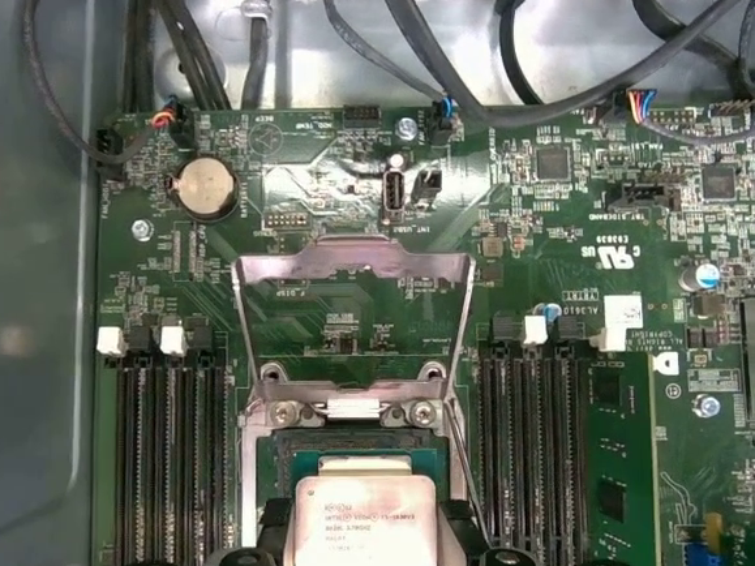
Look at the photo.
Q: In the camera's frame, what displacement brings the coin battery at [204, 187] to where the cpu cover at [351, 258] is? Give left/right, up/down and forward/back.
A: Right by 51 mm / down by 24 mm / forward by 7 mm.
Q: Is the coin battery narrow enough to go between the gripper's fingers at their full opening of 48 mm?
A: Yes.
